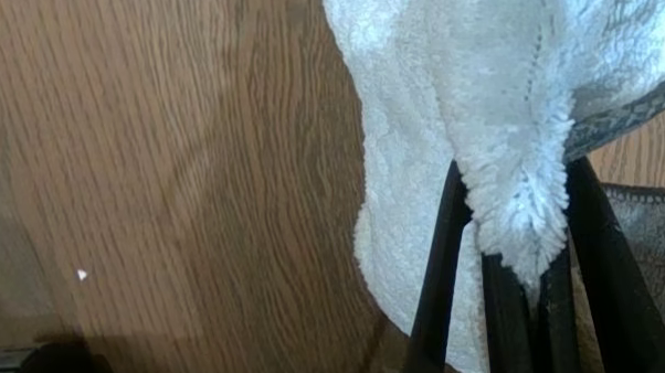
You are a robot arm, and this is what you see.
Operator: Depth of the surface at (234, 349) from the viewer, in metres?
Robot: Depth: 0.554 m.
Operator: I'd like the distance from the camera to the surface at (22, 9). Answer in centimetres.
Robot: About 47.0 cm from the camera.
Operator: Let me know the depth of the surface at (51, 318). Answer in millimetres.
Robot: 566 mm.
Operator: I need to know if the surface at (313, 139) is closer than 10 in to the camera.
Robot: No
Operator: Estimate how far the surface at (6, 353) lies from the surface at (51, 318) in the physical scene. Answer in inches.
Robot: They're about 2.3 in apart.
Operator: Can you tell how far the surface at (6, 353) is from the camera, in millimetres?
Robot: Its depth is about 510 mm.
